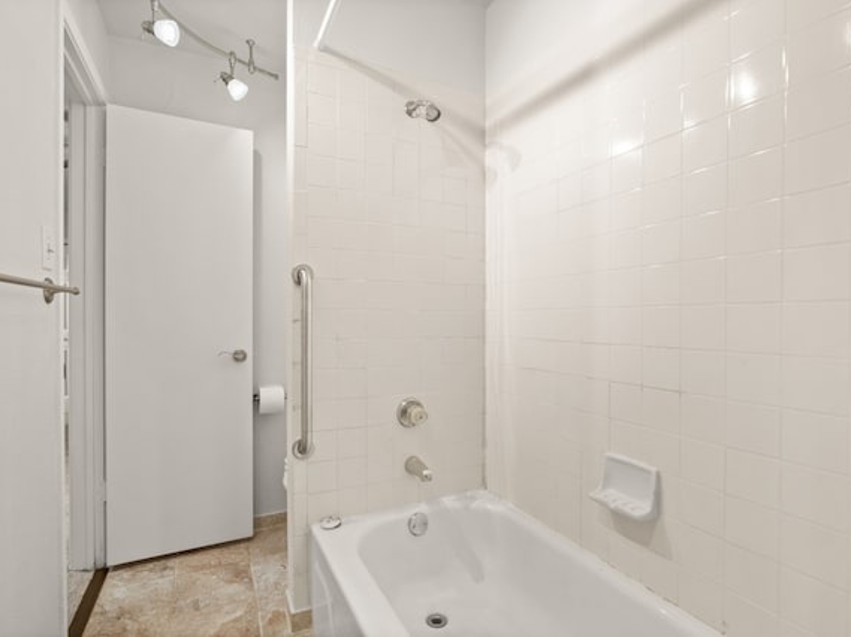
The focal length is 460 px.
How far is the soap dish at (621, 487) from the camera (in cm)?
138.1
